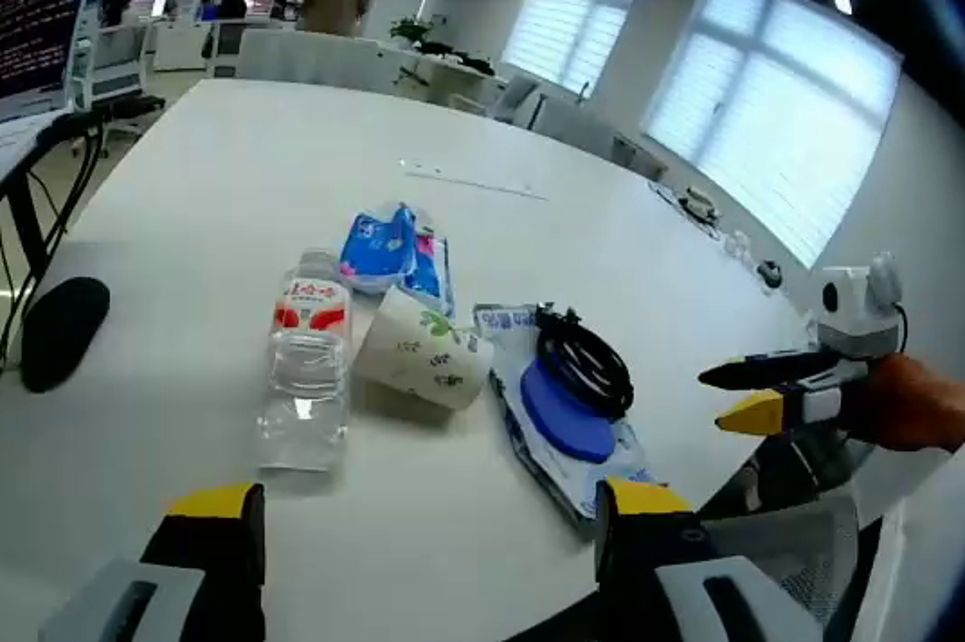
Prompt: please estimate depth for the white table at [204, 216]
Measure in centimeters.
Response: 33.8 cm

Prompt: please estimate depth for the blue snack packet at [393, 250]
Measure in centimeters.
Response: 37.1 cm

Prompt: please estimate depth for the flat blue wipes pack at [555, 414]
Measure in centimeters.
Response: 27.8 cm

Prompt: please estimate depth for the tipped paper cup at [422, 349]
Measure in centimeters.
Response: 22.8 cm

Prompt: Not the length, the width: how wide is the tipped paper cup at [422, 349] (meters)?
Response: 0.079 m

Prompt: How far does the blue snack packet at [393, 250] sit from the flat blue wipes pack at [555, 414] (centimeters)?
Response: 21.6 cm

